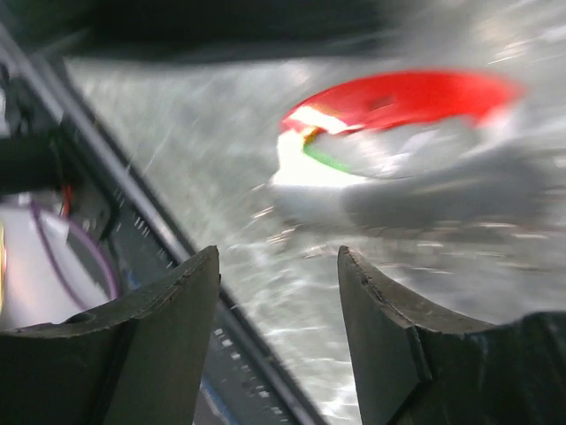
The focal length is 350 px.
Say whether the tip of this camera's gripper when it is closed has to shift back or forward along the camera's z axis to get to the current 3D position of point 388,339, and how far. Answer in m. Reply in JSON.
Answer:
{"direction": "back", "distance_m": 0.077}

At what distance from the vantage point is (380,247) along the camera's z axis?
0.205 m

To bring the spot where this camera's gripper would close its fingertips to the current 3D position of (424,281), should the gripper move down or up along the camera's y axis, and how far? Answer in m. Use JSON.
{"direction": "down", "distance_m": 0.021}

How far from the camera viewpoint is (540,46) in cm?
14.5

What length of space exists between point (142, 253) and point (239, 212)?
0.133m

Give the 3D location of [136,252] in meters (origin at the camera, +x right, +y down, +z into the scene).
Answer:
(-0.148, 0.041, 0.335)

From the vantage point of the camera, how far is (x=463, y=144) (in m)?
0.169

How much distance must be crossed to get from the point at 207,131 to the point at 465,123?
0.560 feet

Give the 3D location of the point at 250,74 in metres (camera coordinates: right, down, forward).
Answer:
(-0.025, -0.088, 0.224)

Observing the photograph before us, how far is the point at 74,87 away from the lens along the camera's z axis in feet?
1.089

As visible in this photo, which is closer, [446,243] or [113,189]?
[446,243]

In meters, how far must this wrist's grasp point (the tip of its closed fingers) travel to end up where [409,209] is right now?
0.084

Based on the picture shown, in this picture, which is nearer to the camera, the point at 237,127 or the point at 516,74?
the point at 516,74

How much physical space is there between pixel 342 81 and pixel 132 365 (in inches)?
6.81

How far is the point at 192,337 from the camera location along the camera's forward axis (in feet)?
0.354

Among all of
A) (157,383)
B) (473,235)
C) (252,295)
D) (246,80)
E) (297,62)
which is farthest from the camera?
(252,295)

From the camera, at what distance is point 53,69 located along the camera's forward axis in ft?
1.127

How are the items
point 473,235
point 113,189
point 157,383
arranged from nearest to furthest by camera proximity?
point 157,383 → point 473,235 → point 113,189

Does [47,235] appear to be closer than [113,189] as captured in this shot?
No

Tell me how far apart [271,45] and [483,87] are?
0.129m

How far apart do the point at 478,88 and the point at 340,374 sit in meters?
0.197

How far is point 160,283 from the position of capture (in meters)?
0.102

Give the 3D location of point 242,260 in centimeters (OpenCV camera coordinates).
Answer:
(-3.6, 3.8, 26.6)

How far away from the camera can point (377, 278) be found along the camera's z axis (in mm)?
104

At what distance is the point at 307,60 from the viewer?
20.1 centimetres

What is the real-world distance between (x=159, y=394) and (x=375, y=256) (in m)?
0.151

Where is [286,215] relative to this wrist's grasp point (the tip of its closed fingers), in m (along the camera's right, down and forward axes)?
(0.003, -0.015, 0.086)
